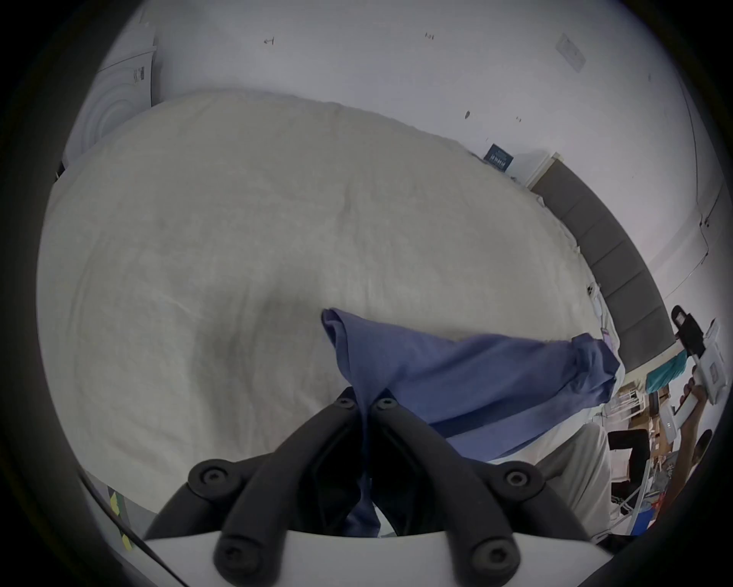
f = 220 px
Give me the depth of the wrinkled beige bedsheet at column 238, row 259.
Approx. 18.9 cm.
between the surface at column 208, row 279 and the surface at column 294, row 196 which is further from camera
The surface at column 294, row 196.
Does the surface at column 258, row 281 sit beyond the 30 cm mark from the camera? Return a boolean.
False
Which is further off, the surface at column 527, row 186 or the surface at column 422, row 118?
The surface at column 527, row 186.
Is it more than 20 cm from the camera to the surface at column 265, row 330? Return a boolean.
False
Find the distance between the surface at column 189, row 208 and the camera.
Approx. 19.3 cm.
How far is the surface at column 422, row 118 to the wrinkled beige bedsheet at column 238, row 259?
Approx. 108.2 cm.
